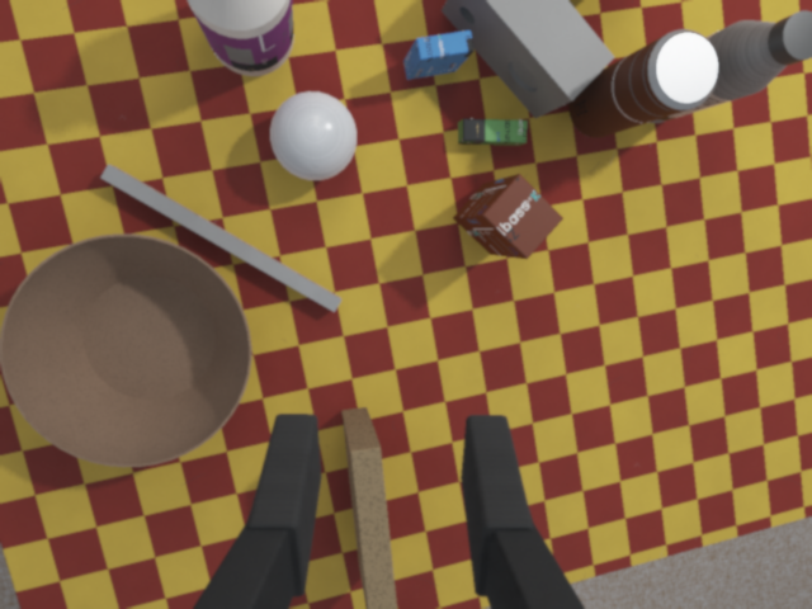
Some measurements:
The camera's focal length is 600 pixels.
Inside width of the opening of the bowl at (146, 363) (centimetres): 17 centimeters
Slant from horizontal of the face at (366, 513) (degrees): 0°
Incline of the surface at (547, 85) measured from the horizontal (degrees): 90°
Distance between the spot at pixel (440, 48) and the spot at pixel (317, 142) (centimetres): 12 centimeters
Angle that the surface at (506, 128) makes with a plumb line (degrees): 90°
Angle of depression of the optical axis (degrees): 78°
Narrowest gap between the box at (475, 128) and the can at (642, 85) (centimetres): 5 centimeters
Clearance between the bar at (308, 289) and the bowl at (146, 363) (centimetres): 3 centimeters
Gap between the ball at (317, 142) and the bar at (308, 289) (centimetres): 7 centimeters
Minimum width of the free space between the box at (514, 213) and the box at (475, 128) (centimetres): 3 centimeters
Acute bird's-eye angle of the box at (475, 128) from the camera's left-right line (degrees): 0°
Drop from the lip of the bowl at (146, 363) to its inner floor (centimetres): 6 centimeters
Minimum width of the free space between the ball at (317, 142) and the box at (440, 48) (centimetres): 6 centimeters
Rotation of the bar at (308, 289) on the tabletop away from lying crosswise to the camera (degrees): 31°
